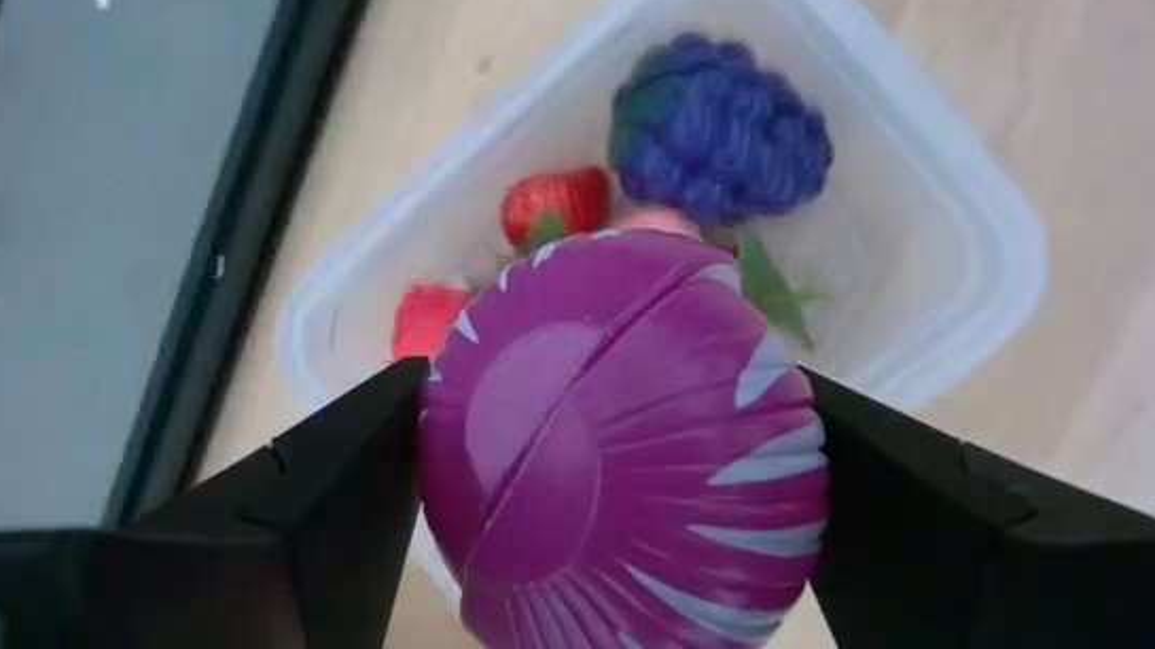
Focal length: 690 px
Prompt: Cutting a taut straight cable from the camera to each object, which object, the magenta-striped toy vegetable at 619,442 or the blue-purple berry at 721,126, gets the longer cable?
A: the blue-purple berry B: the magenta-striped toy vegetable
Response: A

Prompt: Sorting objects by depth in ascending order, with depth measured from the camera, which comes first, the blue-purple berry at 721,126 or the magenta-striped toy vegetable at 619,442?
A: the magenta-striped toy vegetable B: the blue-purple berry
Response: A

